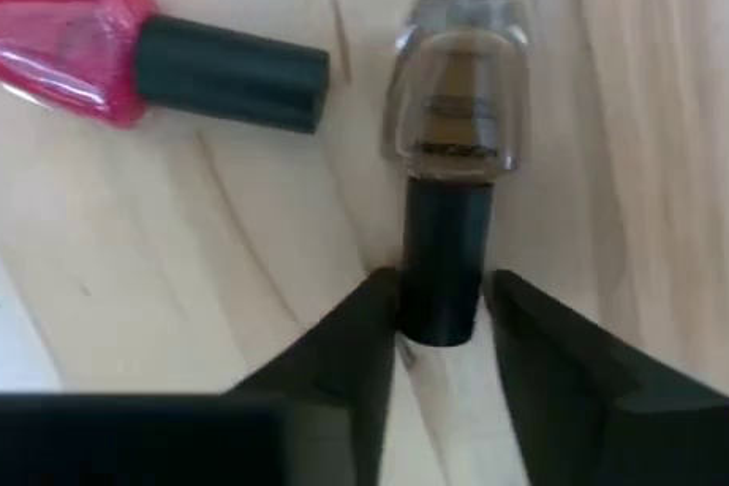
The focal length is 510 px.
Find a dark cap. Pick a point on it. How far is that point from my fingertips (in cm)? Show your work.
Where the fingertips would meet: pixel (443, 290), depth ≈ 10.9 cm
Dark cap: pixel (222, 73), depth ≈ 8.8 cm
Forward = object depth - fingertip depth = 8.8 - 10.9 = -2.1 cm
Right of the fingertips ≈ -4.0 cm
Down from the fingertips ≈ -4.1 cm
Straight-line distance = √(forward² + right² + down²) = √((-2.1)² + (-4.0)² + (-4.1)²) = 6.1 cm
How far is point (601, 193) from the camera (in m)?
0.11
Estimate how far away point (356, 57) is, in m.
0.10
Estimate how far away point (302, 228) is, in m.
0.11
